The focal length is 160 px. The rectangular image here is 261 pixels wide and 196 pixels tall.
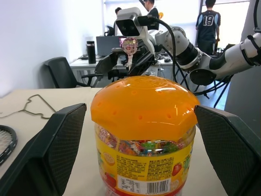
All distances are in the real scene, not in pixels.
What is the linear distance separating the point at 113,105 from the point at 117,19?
0.665 feet

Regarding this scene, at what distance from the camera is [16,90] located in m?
0.79

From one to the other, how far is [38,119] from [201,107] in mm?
545

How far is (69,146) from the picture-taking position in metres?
0.07

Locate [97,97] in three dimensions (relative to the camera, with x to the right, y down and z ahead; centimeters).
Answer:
(-3.8, -0.1, 18.6)

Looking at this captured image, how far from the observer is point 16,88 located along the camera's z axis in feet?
2.66

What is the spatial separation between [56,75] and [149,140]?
109.4 centimetres

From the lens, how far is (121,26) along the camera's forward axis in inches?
11.94

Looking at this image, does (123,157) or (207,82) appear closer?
(123,157)

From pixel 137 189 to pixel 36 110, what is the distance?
20.98 inches

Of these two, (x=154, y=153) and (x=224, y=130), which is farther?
(x=154, y=153)

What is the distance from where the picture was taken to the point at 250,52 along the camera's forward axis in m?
0.34

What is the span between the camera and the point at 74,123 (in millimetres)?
80

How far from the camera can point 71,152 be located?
2.97 inches

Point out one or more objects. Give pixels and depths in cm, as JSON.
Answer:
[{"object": "jar label", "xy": [142, 173], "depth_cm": 17.1}]

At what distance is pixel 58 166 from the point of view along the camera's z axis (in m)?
0.06

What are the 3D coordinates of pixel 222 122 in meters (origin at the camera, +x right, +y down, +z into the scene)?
(0.042, 0.011, 0.073)

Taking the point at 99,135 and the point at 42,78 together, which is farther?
the point at 42,78
